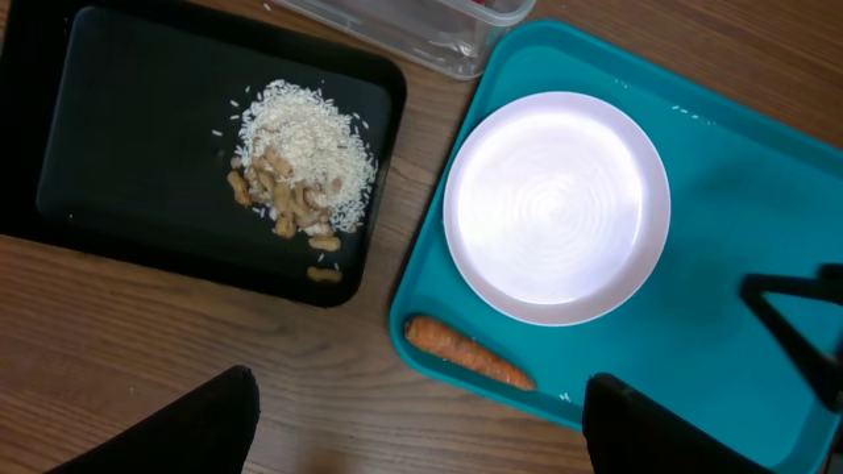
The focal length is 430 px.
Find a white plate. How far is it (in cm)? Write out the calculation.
Pixel: (557, 191)
Edges: (557, 92), (557, 324)
Apparent span = 324 - 92 = 232 px
Physical span ≈ 18.7 cm
Depth = focal length × physical span / apparent span = 430 × 18.7 / 232 = 34.7 cm
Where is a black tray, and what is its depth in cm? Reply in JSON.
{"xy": [167, 58], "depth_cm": 33.0}
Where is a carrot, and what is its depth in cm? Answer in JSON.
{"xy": [435, 337], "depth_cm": 33.3}
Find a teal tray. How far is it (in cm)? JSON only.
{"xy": [680, 342], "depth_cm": 38.0}
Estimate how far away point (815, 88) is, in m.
0.377
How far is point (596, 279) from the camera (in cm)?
36.3
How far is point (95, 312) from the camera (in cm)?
33.7
